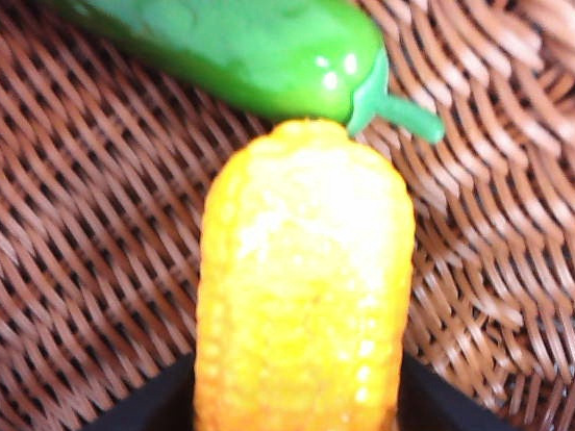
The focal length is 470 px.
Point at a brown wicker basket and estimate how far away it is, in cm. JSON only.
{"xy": [80, 261], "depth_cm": 13.8}
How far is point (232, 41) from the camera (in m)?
0.109
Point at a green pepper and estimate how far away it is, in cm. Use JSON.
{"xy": [236, 47], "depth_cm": 10.9}
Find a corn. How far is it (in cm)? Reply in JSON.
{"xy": [303, 313], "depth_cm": 9.0}
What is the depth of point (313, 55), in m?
0.105
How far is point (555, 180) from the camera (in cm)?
10.9
